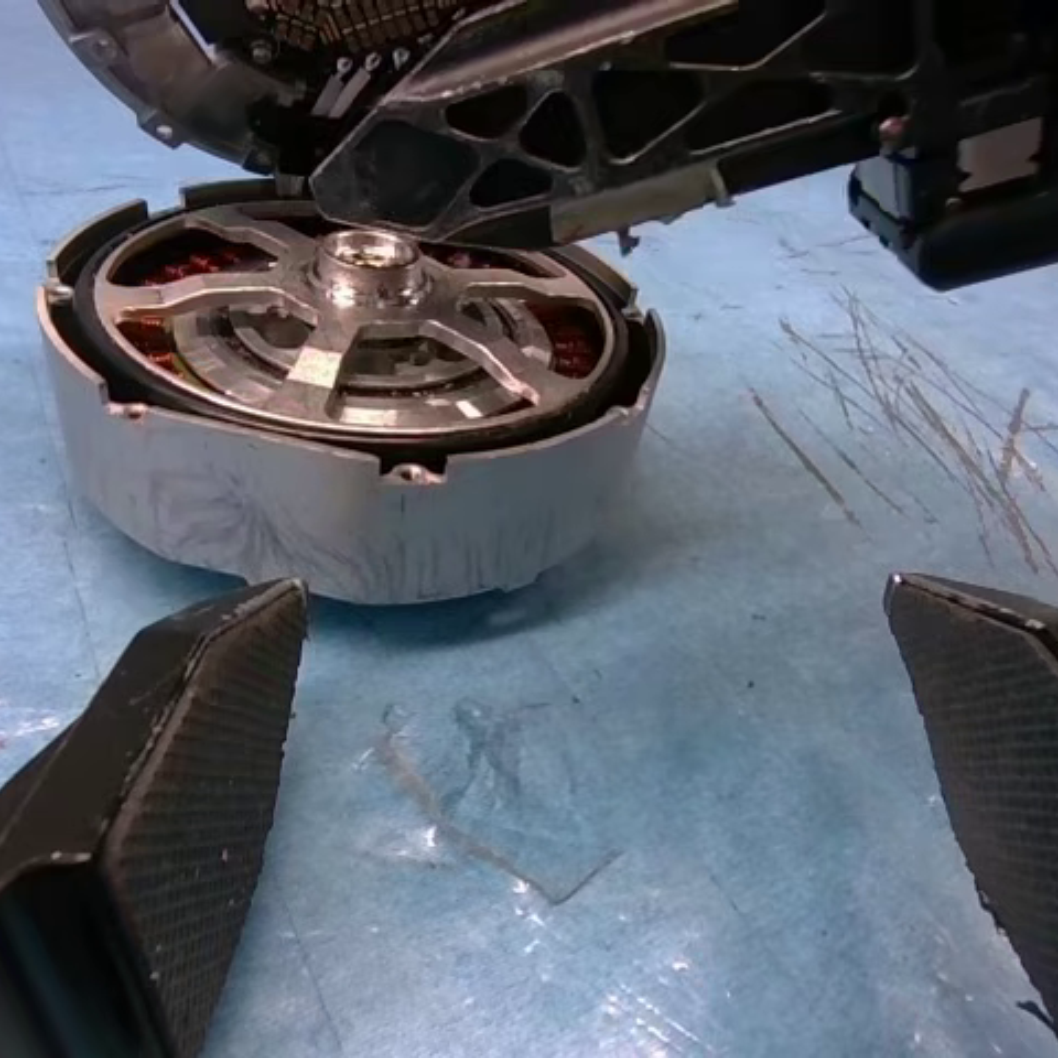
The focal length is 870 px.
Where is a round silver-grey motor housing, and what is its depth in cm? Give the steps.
Pixel: (373, 417)
Endpoints: (45, 337), (631, 461)
Apparent size = √((631 − 45)² + (461 − 337)²) = 599 px
True size ≈ 8.2 cm
Depth = focal length × true size / apparent size = 870 × 8.2 / 599 = 11.9 cm
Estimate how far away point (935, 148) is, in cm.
9.7
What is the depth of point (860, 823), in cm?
11.6
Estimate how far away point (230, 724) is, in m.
0.080
